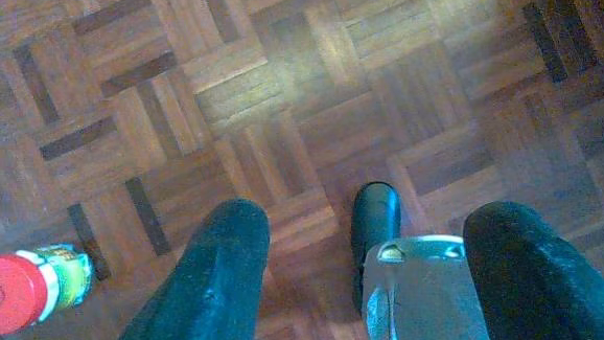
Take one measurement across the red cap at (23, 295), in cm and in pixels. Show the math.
Actual size ≈ 9.0 cm
Endpoints: (23, 258), (23, 326)
Size in pixels = 326 − 258 = 68 px
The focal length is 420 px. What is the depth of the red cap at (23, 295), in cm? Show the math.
Distance = focal length × actual size ÷ size in pixels = 420 × 9.0 ÷ 68 = 55.6 cm
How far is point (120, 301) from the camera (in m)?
0.669
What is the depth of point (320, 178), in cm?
65.2
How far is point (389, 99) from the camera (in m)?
0.643
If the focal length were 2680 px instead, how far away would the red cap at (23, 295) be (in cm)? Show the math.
Distance = focal length × actual size ÷ size in pixels = 2680 × 9.0 ÷ 68 = 354.7 cm
